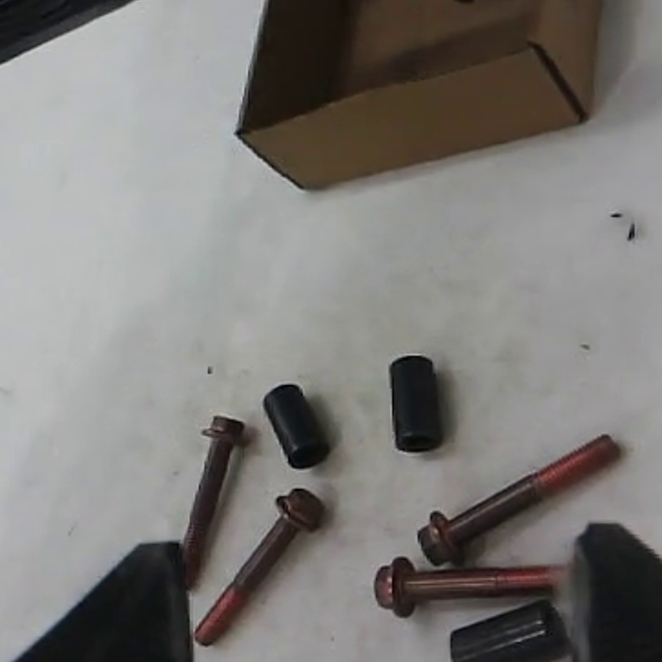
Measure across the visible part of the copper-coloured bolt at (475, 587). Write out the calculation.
Actual span ≈ 6.3 cm
Endpoints: (374, 587), (557, 587)
Apparent span = 557 − 374 = 183 px
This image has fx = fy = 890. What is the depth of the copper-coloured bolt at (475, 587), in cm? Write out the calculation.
Distance from the camera = focal length × actual span ÷ apparent span = 890 × 6.3 ÷ 183 = 30.6 cm
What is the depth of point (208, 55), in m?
0.53
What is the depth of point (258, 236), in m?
0.44
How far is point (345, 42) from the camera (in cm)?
46.0
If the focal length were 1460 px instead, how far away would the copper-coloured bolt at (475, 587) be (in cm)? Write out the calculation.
Distance from the camera = focal length × actual span ÷ apparent span = 1460 × 6.3 ÷ 183 = 50.3 cm
